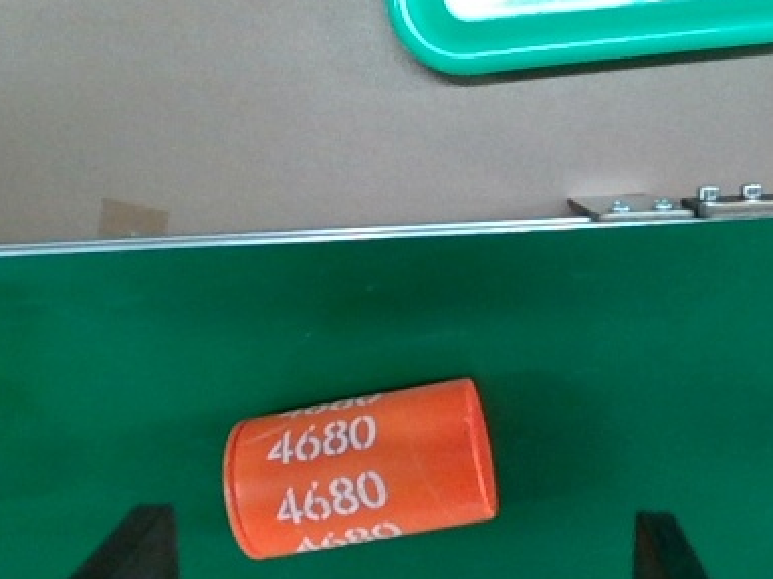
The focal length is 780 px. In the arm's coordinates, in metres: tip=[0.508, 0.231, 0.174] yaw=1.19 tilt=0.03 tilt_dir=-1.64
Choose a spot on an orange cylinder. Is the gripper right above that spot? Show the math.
Orange cylinder: pixel (370, 467)
Going straight down, the gripper lands at: (433, 410)
Gap right in the image ~ -0.020 m
Gap up in the image ~ -0.015 m
Image right, in the arm's axes = (cos(yaw), sin(yaw)) = (cos(1.19), sin(1.19)) = (0.372, 0.928)
Image up, in the arm's axes = (-sin(yaw), cos(yaw)) = (-0.928, 0.372)
Move = gap right * image right + gap up * image up = -0.020 * (0.372, 0.928) + (-0.015) * (-0.928, 0.372) = (0.006, -0.024) m
New position = tip + move = (0.508, 0.231) + (0.006, -0.024) = (0.514, 0.207) m
Length of the move = sqrt(0.006**2 + (-0.024)**2) = 0.025 m
Lined up (within 0.02 m)? 0.025 >= 0.02, so no
